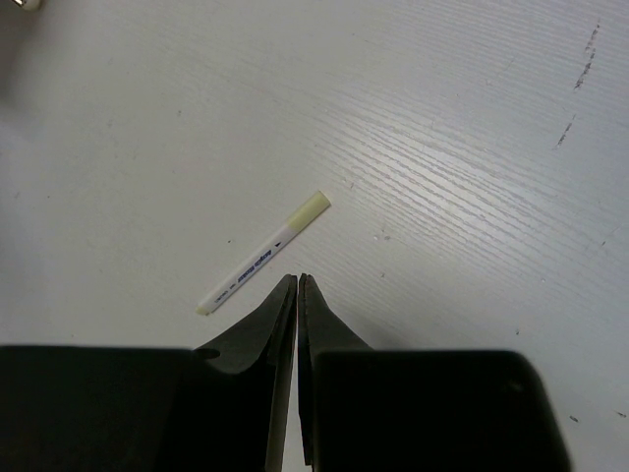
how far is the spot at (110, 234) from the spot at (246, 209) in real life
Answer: Around 0.127 m
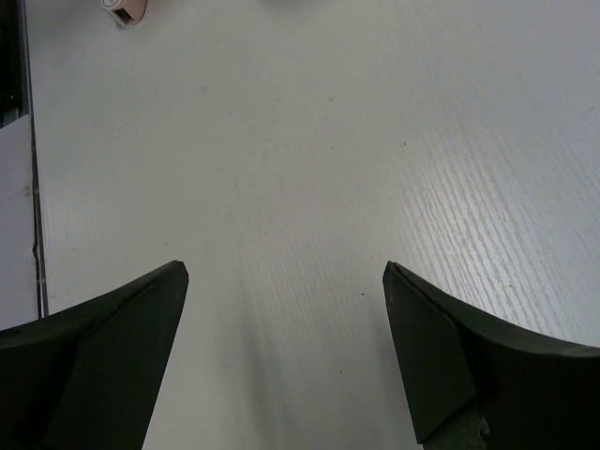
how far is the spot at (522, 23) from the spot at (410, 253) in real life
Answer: Around 0.183 m
